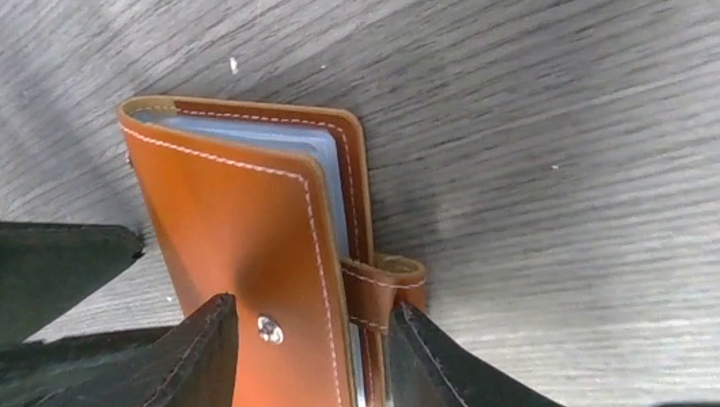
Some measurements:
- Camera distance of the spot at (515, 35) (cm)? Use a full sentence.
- The distance between the lens and the spot at (515, 35) is 11.7 centimetres.
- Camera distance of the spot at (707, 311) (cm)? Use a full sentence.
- The distance between the lens and the spot at (707, 311) is 12.6 centimetres.
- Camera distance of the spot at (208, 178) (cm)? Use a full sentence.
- The distance between the lens and the spot at (208, 178) is 13.4 centimetres.
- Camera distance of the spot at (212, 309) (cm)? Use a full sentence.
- The distance between the lens and the spot at (212, 309) is 12.8 centimetres.
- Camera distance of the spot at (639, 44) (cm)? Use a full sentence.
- The distance between the lens and the spot at (639, 44) is 10.9 centimetres.
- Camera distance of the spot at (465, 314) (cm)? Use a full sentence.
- The distance between the lens and the spot at (465, 314) is 15.5 centimetres.
